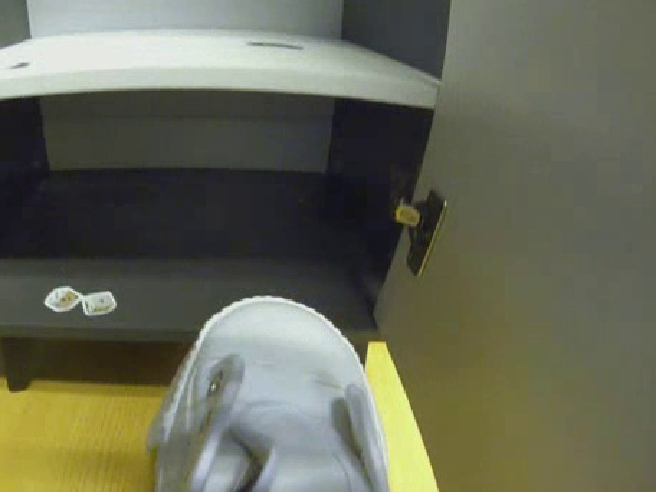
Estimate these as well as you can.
**Find a hinge. Give the pixel, then the depth in mm.**
(x=426, y=230), 299 mm

**shoe cabinet visible?**
yes

**Taking depth into account, what's the distance between the spot at (x=445, y=317) and the spot at (x=393, y=99)? Use mm. No need to be exact.**
146 mm

